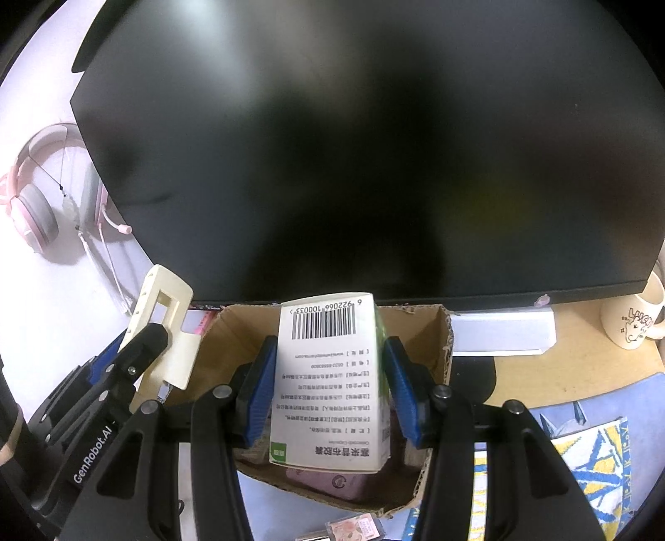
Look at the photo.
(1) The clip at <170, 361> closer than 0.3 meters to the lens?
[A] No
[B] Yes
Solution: [B]
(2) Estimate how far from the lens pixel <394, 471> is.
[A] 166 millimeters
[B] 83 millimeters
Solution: [A]
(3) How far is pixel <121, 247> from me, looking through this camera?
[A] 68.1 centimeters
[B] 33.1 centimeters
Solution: [B]
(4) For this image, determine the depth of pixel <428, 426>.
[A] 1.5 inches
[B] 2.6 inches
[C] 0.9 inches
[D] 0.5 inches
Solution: [B]
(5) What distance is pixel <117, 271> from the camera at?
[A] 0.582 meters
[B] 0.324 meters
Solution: [B]
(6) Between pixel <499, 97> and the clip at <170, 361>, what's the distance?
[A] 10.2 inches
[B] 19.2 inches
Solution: [A]
